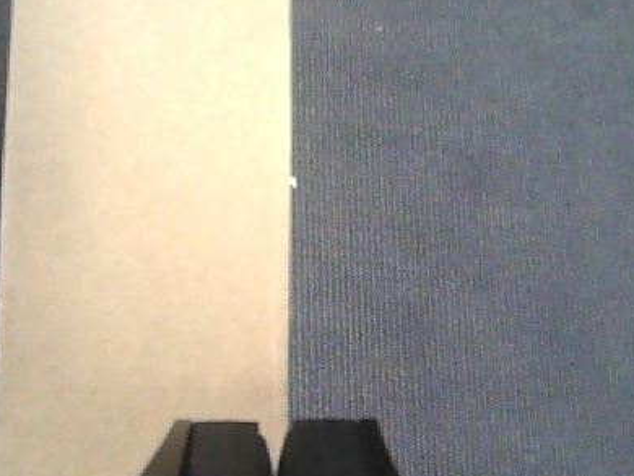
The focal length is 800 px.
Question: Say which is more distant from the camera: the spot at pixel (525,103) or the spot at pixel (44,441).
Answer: the spot at pixel (525,103)

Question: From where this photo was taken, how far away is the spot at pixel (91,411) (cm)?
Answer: about 16.0 cm

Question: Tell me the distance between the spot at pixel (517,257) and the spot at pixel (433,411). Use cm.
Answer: about 6.9 cm

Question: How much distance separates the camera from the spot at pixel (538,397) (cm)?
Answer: about 31.1 cm

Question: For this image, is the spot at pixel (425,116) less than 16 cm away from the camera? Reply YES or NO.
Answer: NO

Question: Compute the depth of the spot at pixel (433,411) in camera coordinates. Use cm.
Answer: about 30.3 cm

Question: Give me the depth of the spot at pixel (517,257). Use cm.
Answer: about 32.0 cm

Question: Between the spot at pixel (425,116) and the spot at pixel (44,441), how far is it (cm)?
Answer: about 21.3 cm

